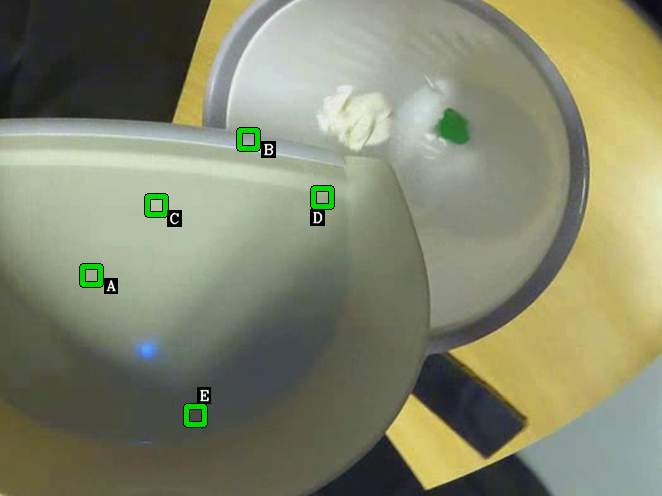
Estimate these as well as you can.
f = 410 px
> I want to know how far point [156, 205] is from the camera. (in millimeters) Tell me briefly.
The depth is 131 mm.
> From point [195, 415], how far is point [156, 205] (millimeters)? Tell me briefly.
It comes to 86 mm.
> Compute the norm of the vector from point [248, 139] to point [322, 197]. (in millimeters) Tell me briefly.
Straight line: 39 mm.
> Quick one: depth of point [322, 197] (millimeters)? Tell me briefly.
Looks like 167 mm.
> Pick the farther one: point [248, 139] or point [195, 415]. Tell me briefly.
Point [248, 139], I'd say.
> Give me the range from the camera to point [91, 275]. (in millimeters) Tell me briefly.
118 mm from the camera.
